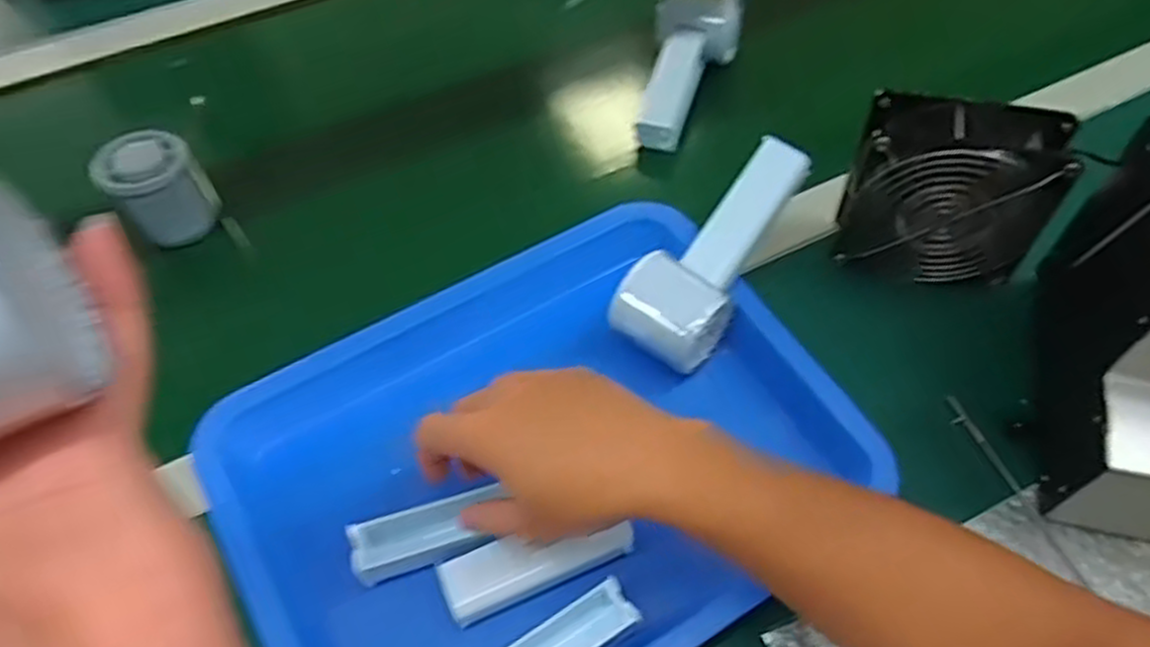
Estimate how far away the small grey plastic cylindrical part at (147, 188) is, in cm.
54.9
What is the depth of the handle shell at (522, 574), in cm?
42.7
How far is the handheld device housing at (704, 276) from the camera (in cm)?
48.7
